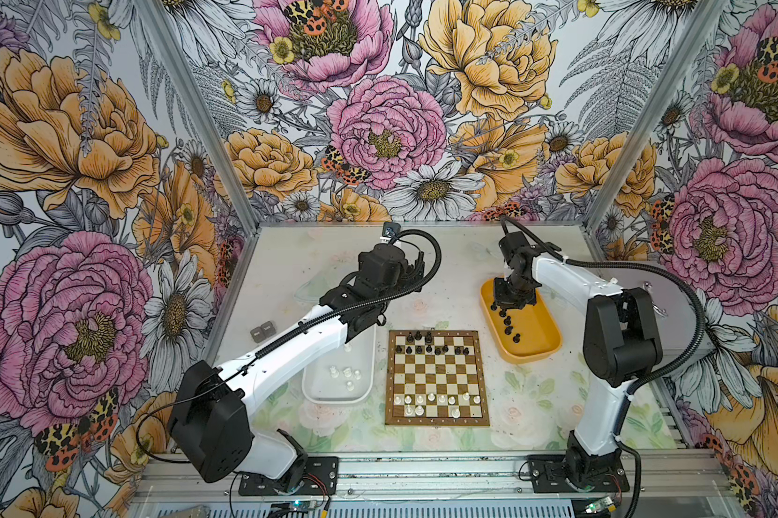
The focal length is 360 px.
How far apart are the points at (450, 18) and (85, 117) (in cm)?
75.8
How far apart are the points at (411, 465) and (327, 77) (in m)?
0.95
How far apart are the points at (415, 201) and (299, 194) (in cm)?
39.1
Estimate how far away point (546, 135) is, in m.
1.04
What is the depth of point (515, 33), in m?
0.84
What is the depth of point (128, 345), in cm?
72.2
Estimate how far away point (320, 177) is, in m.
1.15
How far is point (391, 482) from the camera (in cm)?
74.6
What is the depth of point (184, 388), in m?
0.44
